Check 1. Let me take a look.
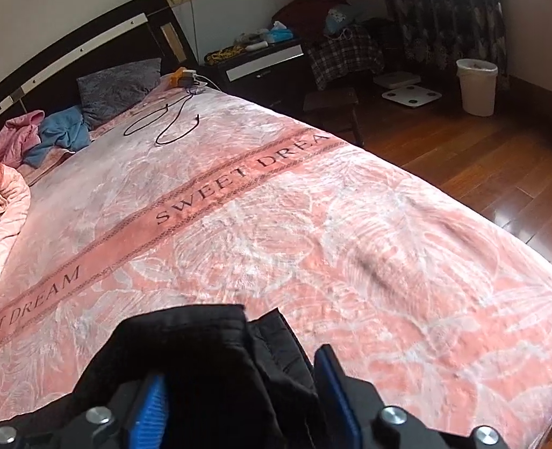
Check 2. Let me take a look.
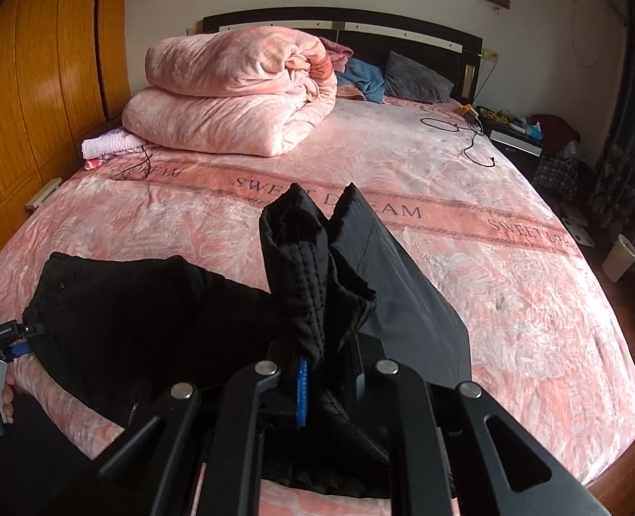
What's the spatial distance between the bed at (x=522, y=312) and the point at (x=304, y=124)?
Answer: roughly 76.2 cm
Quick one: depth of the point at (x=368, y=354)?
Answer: roughly 8.8 cm
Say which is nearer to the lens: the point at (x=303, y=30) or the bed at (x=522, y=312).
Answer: the bed at (x=522, y=312)
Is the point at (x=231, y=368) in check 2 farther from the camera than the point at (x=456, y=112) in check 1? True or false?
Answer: false
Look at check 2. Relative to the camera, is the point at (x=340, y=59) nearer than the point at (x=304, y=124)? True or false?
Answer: false
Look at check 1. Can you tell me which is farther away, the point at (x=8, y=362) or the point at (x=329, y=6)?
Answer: the point at (x=329, y=6)
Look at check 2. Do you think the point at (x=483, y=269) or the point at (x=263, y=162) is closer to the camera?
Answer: the point at (x=483, y=269)
